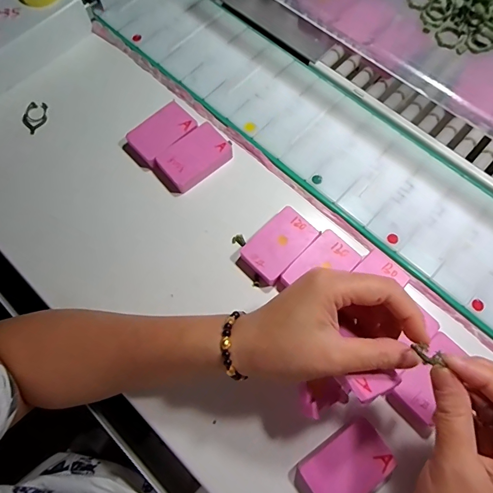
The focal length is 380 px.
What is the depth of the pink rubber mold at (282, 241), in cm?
37.0
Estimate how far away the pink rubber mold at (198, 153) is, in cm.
40.9
